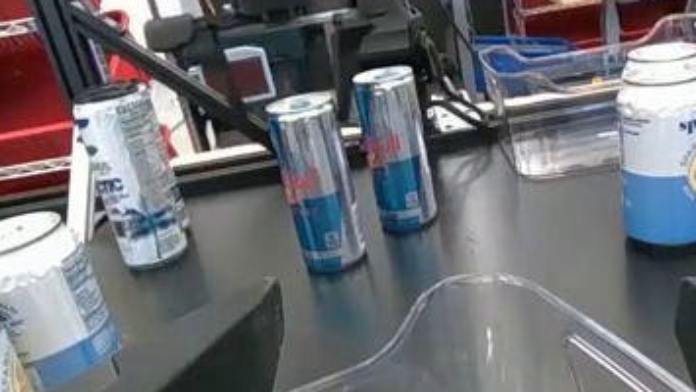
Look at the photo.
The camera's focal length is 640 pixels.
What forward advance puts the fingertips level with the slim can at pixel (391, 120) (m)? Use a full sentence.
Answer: Along where the gripper points, the separation between its tips and the slim can at pixel (391, 120) is 0.424 metres.
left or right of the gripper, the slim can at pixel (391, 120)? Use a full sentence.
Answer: With the gripper as reference, the slim can at pixel (391, 120) sits to the left.
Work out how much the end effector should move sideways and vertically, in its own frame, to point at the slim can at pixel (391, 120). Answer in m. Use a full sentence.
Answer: The alignment correction needed for the slim can at pixel (391, 120) in the tool frame is 0.035 metres to the left and 0.077 metres down.
